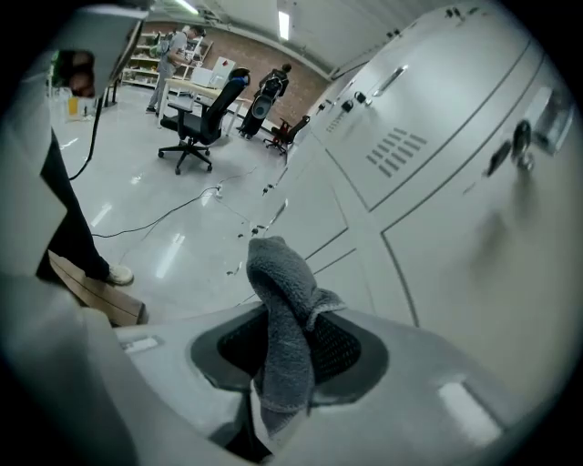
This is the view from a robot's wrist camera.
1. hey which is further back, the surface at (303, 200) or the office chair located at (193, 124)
That would be the office chair located at (193, 124).
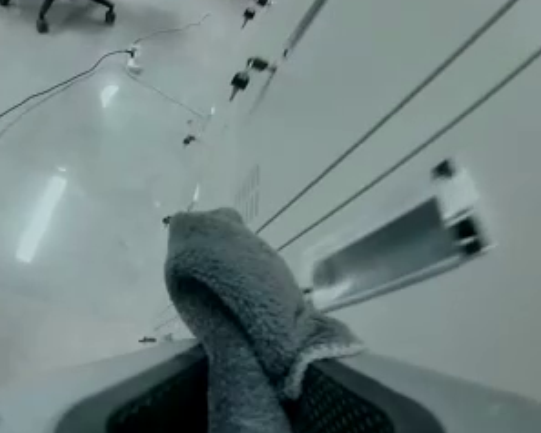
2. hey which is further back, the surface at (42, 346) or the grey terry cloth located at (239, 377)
That would be the surface at (42, 346).
